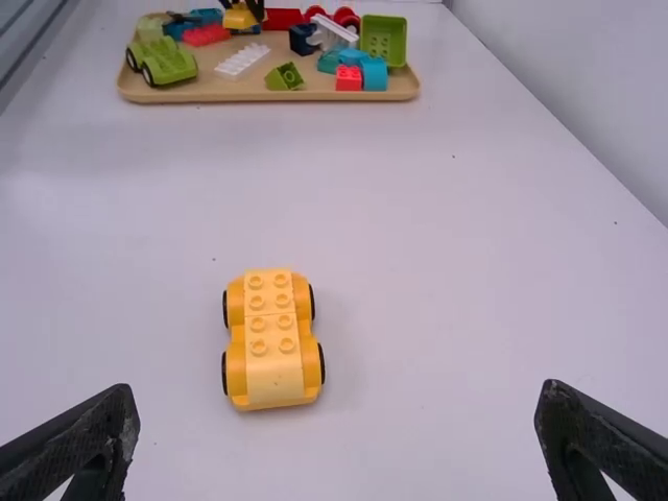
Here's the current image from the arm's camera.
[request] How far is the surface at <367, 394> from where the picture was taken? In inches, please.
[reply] 10.4 in
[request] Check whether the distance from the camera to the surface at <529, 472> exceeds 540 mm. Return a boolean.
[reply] false
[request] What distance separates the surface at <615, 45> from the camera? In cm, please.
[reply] 47.7 cm
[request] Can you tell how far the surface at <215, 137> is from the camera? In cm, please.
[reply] 44.0 cm
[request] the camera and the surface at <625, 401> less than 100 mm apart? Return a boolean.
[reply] false
